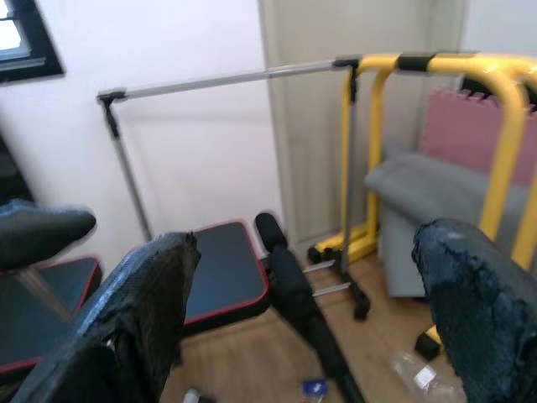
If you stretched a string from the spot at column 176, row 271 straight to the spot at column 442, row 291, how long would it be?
6.6 cm

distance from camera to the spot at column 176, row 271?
8.6 cm

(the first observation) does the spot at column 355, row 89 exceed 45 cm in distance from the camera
yes

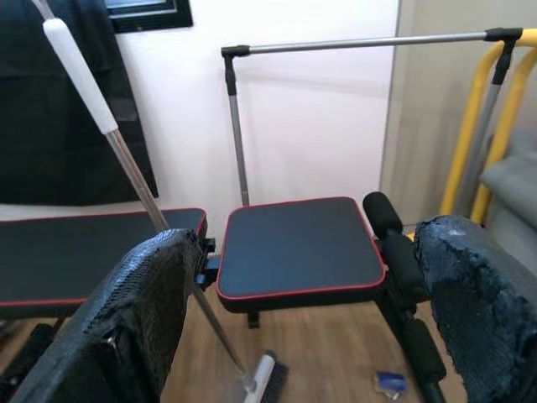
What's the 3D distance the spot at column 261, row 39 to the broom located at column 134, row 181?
56.0 cm

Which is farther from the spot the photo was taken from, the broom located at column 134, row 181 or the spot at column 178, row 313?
the broom located at column 134, row 181

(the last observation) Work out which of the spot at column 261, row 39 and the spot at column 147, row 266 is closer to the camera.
the spot at column 147, row 266

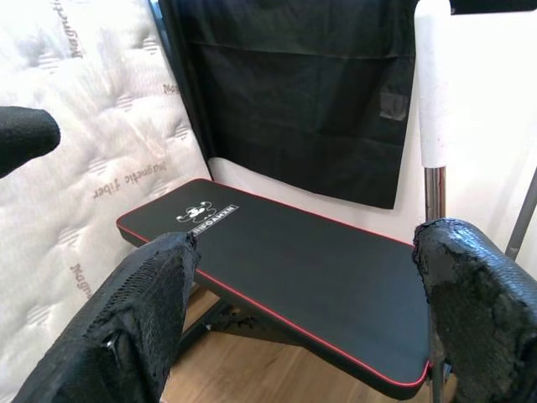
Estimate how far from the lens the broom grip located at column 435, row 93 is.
25.9 cm

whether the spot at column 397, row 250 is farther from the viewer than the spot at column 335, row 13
no

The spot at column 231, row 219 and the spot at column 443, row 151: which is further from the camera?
the spot at column 231, row 219

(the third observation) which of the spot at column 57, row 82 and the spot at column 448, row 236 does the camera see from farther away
the spot at column 57, row 82

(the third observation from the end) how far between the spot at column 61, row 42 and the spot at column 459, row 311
100.8 cm

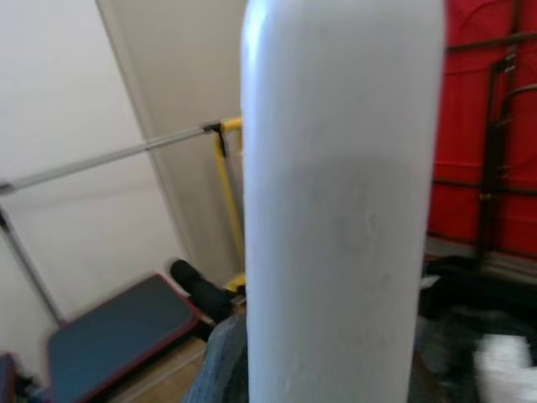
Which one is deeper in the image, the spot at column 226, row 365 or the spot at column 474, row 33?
the spot at column 474, row 33

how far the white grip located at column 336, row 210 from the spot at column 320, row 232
0.4 cm

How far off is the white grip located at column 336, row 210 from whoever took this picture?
4.8 cm

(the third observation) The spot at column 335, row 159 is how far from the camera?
86.4 cm

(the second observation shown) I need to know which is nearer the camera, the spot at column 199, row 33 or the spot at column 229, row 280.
the spot at column 229, row 280

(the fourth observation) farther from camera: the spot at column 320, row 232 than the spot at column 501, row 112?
no

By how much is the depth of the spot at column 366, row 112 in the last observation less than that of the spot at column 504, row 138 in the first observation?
61.8 cm

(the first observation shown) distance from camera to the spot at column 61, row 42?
82.4 cm

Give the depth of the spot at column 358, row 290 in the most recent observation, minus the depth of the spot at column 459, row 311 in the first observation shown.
-2.7 cm

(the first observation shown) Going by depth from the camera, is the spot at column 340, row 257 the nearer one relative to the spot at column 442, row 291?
no

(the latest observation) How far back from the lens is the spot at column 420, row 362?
6.8 cm

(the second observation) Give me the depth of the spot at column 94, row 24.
78.2 cm

